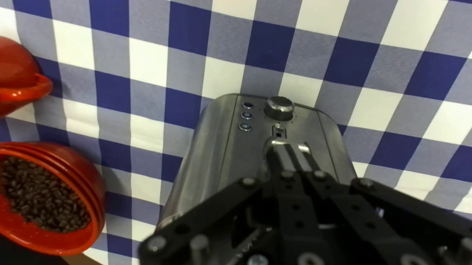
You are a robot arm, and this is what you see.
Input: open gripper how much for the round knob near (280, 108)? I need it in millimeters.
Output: 24 millimeters
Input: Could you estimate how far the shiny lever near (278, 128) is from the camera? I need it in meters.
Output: 0.227 meters
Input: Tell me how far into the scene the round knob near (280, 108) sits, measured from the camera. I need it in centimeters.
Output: 23.4 centimeters
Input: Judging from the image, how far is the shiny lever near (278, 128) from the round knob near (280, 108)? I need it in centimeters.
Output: 1.9 centimeters
